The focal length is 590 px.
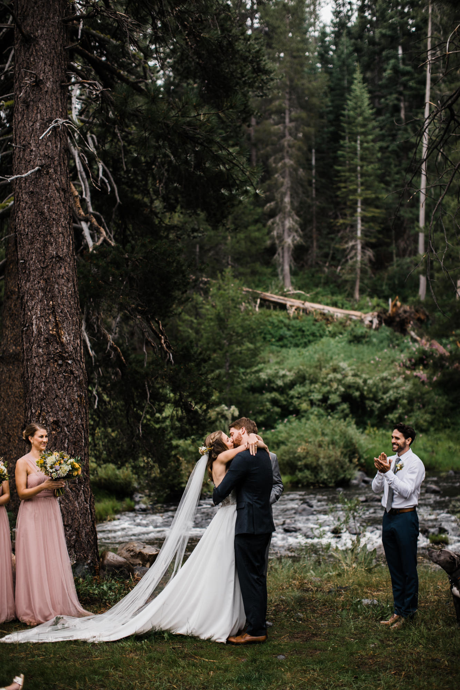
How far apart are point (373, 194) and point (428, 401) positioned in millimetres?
18077

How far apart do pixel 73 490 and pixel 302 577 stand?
11.1 ft

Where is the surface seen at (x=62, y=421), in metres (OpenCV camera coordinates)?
(-2.02, 0.92, 7.05)

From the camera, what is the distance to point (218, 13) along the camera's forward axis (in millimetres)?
9828

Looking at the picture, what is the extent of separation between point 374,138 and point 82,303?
37404 millimetres

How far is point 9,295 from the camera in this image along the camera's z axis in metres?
9.08

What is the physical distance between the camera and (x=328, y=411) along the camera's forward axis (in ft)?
76.8

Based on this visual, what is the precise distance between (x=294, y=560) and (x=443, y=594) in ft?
11.8

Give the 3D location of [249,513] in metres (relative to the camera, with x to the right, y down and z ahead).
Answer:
(0.18, 1.60, 5.53)

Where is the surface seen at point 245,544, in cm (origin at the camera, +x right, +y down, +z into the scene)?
(15, 187, 549)

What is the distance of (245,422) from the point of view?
5871 mm

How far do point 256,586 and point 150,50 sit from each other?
8.25m

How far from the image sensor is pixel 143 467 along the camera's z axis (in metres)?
10.4

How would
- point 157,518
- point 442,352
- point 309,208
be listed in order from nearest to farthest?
point 157,518 → point 442,352 → point 309,208

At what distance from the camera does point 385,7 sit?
41.4 meters

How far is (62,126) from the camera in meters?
7.58

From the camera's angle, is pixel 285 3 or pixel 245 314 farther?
pixel 285 3

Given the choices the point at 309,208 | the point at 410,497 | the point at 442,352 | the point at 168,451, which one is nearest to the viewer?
the point at 410,497

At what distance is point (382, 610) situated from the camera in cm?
625

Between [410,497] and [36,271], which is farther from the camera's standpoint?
[36,271]

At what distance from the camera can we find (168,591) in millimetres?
5508

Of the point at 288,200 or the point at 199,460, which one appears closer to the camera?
the point at 199,460

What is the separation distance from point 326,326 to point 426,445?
12625 mm
